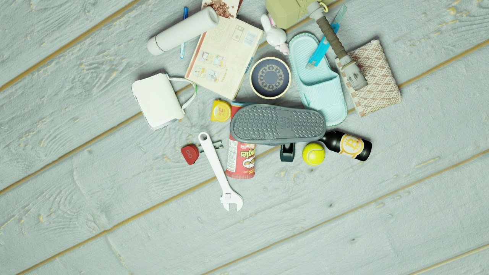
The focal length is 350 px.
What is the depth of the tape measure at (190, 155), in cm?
106.6
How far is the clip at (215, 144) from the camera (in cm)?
105.9
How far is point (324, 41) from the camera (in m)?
0.924
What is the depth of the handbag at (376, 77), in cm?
95.4
